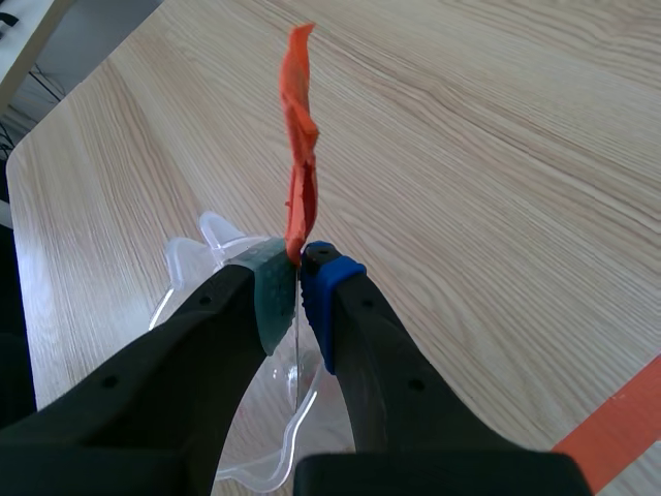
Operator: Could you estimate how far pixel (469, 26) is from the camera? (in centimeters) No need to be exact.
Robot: 30 cm
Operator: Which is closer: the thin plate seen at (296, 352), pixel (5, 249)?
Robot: the thin plate seen at (296, 352)
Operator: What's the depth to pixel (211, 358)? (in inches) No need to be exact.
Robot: 3 in
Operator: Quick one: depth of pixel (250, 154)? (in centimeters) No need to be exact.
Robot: 34 cm
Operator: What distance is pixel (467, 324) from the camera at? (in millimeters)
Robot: 211 mm
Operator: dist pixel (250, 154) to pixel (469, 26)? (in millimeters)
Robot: 197 mm
